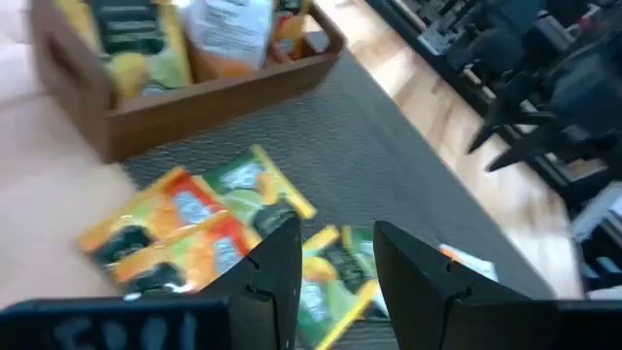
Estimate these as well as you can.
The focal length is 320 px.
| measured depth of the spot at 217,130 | 10 inches. |
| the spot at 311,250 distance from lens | 10 inches. |
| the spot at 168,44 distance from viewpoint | 8 inches. |
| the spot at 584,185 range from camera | 24 inches. |
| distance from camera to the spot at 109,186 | 8 inches. |
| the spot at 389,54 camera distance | 21 inches. |
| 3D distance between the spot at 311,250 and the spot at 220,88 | 5 inches. |
